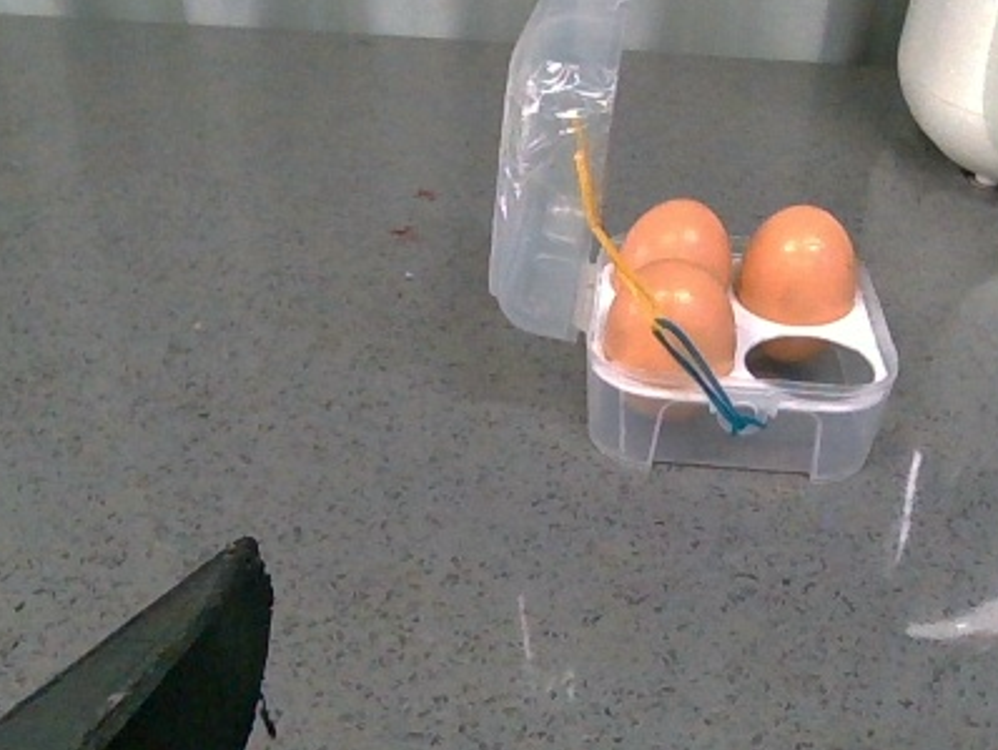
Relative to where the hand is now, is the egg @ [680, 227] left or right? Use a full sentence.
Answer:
The lateral correction needed for the egg @ [680, 227] is to the right.
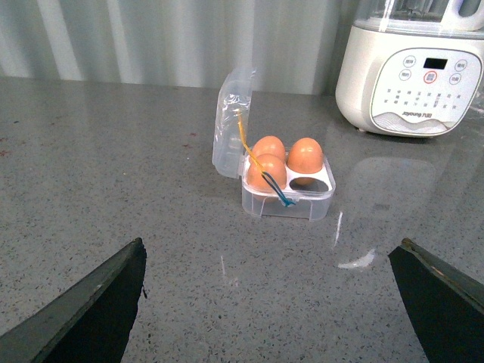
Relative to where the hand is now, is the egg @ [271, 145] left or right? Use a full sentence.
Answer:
The lateral correction needed for the egg @ [271, 145] is to the right.
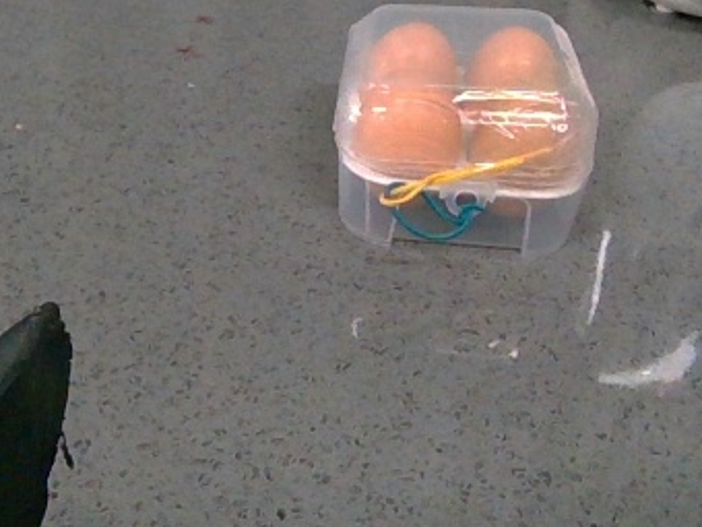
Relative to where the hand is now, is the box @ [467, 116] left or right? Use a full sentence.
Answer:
The lateral correction needed for the box @ [467, 116] is to the right.
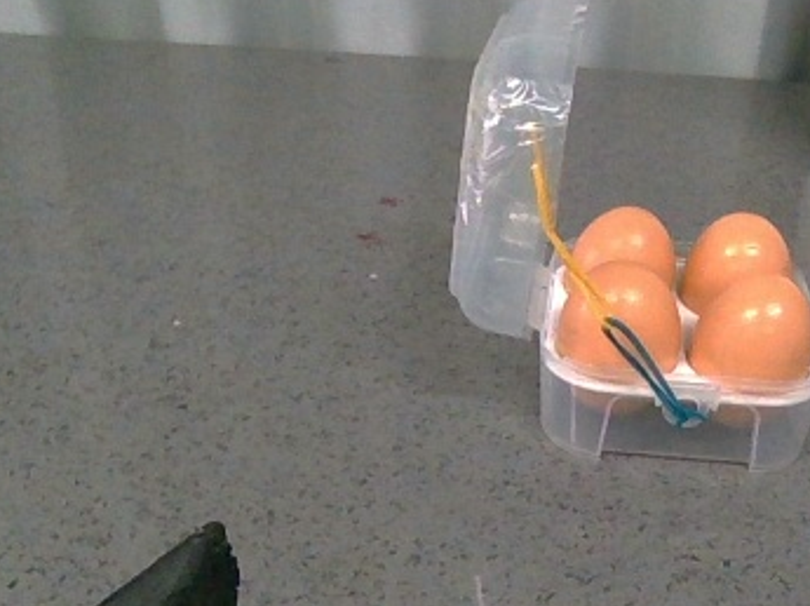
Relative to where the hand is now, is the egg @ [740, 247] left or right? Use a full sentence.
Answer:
The lateral correction needed for the egg @ [740, 247] is to the right.
